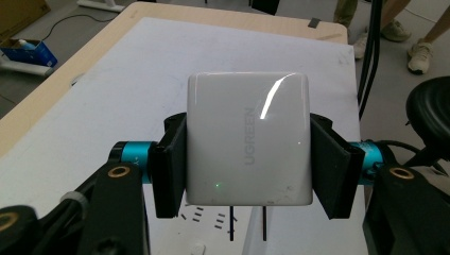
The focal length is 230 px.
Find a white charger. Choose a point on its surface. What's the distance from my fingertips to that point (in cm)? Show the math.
Where the fingertips would meet: at (244, 142), depth ~ 11.4 cm
White charger: at (248, 133), depth ~ 8.2 cm
Forward = object depth - fingertip depth = 8.2 - 11.4 = -3.2 cm
Right of the fingertips ~ -0.1 cm
Down from the fingertips ~ -0.5 cm
Distance = sqrt(forward**2 + right**2 + down**2) = sqrt((-3.2)**2 + (-0.1)**2 + (-0.5)**2) = 3.2 cm
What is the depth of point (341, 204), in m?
0.070
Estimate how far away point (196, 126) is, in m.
0.084
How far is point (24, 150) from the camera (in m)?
0.345
